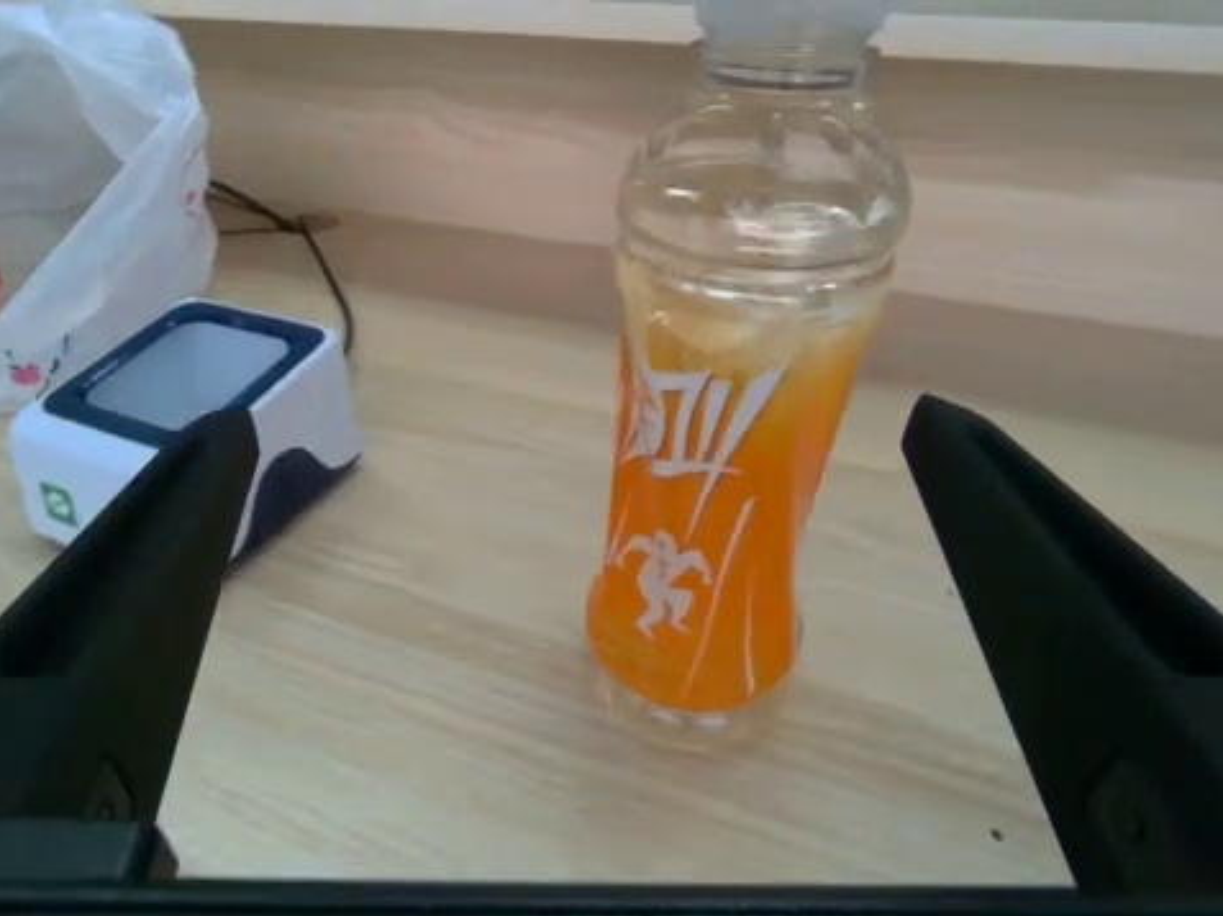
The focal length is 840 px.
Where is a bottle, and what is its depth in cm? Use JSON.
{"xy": [765, 191], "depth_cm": 17.5}
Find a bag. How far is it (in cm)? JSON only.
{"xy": [62, 88], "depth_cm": 55.3}
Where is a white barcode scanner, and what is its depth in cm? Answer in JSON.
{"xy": [216, 357], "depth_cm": 36.2}
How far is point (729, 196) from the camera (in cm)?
17.8
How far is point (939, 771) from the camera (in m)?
0.27
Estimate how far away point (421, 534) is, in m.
0.37
